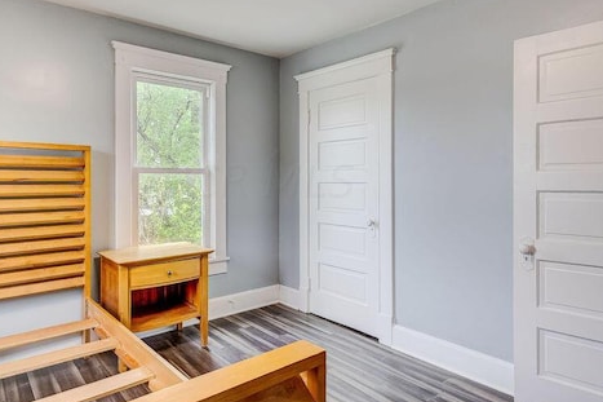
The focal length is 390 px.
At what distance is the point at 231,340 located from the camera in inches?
122

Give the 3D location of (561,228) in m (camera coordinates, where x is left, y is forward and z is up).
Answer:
(-1.35, 2.20, -0.14)

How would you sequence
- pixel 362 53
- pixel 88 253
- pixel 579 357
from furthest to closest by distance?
pixel 362 53
pixel 88 253
pixel 579 357

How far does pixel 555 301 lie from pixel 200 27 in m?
2.99

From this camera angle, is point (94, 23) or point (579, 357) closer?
point (579, 357)

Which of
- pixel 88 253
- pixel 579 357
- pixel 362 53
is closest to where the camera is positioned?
pixel 579 357

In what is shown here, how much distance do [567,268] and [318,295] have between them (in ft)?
6.55

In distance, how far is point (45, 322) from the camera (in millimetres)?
2571

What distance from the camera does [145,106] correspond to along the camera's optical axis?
3.06m

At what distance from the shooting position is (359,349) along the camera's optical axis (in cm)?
303

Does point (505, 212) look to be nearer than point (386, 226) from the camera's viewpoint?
Yes

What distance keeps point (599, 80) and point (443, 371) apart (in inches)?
75.7

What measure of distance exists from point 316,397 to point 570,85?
2.00m

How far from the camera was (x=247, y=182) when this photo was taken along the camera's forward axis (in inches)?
147

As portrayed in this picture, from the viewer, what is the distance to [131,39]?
290cm

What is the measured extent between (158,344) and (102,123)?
171cm

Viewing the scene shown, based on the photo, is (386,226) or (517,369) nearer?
(517,369)

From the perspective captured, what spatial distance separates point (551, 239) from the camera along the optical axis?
2.22 m

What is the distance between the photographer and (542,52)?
2177 mm

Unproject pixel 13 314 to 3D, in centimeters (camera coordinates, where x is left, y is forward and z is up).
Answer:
(186, 245, -73)

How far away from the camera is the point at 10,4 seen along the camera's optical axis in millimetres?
2361

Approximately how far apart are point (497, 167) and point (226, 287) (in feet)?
7.93

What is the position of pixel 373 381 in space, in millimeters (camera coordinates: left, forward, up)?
(-441, 2582, -1126)
